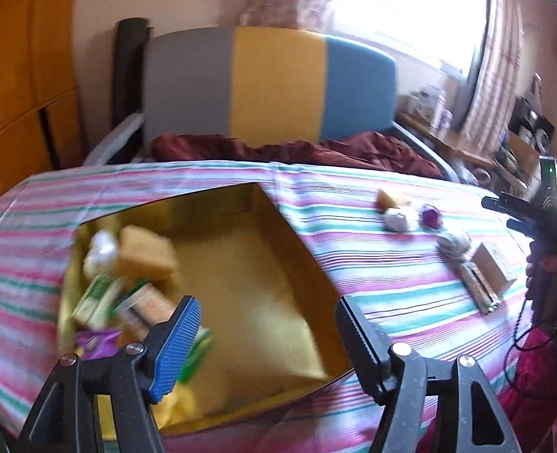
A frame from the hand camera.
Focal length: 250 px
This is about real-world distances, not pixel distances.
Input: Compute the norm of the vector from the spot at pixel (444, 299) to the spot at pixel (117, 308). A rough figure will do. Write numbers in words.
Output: Forty-two centimetres
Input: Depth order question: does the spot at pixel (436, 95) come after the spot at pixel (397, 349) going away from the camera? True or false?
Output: True
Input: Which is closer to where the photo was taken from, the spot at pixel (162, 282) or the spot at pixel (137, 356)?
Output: The spot at pixel (137, 356)
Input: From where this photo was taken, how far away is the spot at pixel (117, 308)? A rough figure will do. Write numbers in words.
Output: Twenty-one centimetres
